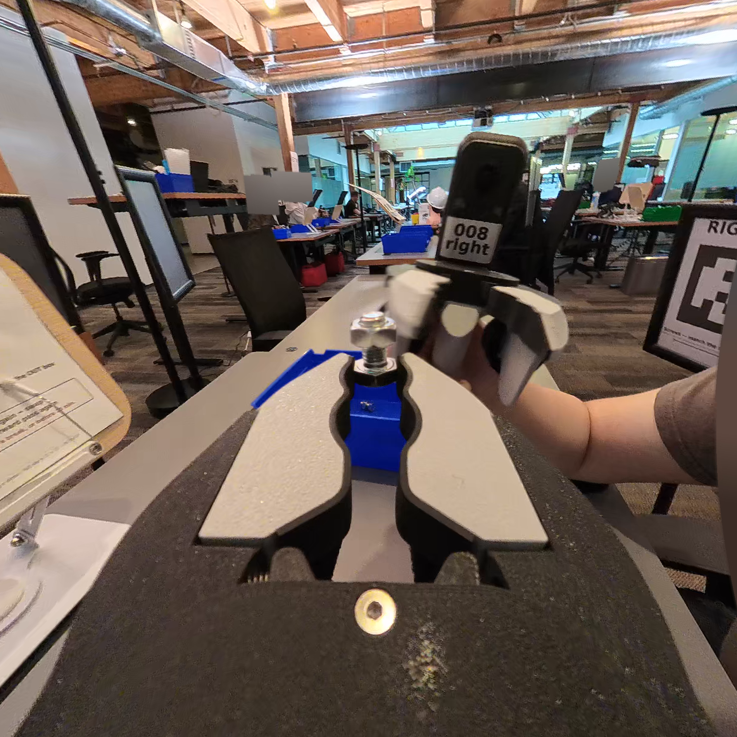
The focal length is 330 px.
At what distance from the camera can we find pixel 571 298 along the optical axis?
361.8 cm

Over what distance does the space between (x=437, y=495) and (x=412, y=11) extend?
21.403 feet

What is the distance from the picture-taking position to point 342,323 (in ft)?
4.009

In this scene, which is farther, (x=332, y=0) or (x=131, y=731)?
(x=332, y=0)

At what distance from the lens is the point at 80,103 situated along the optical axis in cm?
443.0

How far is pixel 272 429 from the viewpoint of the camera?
0.089 metres

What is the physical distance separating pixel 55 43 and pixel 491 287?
6366 millimetres

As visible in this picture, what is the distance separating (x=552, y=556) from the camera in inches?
2.32

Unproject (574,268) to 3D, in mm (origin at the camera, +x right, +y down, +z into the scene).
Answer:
(2812, -1338, 4453)

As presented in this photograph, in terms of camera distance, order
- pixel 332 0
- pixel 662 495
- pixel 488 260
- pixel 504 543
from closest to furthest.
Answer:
pixel 504 543 < pixel 488 260 < pixel 662 495 < pixel 332 0

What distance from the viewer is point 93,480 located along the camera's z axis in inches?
19.86

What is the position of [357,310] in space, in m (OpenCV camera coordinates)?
(-0.036, -0.229, 1.359)

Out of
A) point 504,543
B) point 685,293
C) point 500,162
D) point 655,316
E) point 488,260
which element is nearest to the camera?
point 504,543

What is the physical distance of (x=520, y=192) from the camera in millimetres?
1859

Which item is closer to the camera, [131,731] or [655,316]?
[131,731]

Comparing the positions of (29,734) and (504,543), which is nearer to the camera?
(29,734)

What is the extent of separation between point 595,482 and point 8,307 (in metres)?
0.675

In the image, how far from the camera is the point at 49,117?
4118 mm

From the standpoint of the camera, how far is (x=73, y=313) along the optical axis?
861mm

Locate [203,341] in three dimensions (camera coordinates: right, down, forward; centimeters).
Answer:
(-152.9, -24.6, 317.2)

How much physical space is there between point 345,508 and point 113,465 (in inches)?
24.37

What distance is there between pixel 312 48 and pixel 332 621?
622.7 cm

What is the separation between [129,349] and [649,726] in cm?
373.0
